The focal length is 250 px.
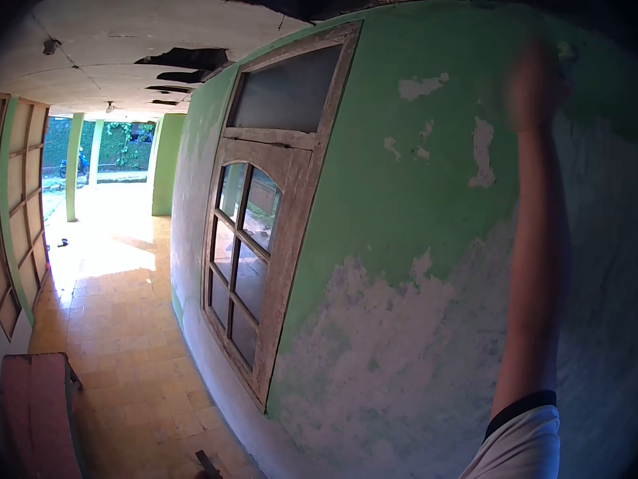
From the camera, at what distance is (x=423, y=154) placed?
37.9 cm

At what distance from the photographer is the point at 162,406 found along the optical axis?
128.7 centimetres

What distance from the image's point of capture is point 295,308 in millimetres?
655

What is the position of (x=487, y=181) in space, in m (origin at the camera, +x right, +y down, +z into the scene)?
(0.255, -0.092, 0.302)

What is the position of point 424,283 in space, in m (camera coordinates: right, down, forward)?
(0.181, 0.074, 0.389)

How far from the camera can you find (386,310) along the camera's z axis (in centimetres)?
44.7

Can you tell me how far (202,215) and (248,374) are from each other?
2.882ft

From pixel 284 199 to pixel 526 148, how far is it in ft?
1.956

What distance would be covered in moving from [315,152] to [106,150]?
12.820 m

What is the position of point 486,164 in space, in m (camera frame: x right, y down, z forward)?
(0.256, -0.118, 0.298)

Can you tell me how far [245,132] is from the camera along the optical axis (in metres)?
0.866

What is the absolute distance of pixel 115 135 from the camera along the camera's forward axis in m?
7.678

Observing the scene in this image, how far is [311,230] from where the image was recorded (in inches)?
23.53

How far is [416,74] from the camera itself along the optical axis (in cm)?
36.2

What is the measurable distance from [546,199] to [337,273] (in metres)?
0.432

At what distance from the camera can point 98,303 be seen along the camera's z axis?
191.9 cm
